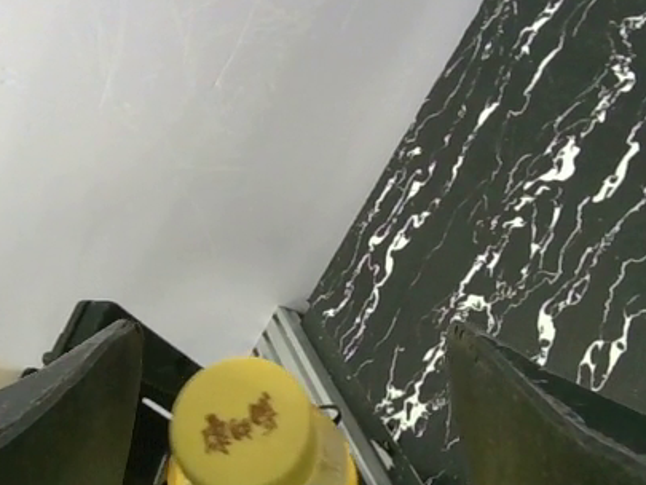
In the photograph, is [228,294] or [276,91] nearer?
[276,91]

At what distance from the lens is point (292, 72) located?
2.328ft

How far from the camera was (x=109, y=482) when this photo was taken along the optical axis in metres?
0.118

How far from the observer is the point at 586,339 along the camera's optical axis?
1.501 feet

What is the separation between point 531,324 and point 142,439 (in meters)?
0.340

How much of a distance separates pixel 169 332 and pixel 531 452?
760mm

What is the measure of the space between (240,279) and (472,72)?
14.90 inches

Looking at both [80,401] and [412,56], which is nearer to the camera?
[80,401]

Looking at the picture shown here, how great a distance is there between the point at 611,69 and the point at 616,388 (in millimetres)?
263

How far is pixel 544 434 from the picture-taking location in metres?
0.089

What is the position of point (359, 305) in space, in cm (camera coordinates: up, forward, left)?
(-7.1, 70.2, -4.0)

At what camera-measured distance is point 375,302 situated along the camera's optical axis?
0.680 m

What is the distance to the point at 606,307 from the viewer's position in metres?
0.453

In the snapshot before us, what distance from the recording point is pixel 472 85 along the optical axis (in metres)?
0.665

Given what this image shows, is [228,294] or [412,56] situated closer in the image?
[412,56]

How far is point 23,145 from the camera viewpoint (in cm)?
65.1

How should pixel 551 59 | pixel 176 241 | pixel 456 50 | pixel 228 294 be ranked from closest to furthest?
pixel 551 59, pixel 456 50, pixel 176 241, pixel 228 294

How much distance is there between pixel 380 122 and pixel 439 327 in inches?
11.32

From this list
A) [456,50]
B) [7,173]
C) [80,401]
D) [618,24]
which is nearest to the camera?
[80,401]

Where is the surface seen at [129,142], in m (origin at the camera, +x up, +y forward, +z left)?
(0.110, 0.686, 0.214)

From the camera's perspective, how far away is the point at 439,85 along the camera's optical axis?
71.5 cm

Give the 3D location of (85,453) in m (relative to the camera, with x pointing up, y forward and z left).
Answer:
(-0.036, 0.105, 0.041)

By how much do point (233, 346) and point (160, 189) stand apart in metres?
0.255
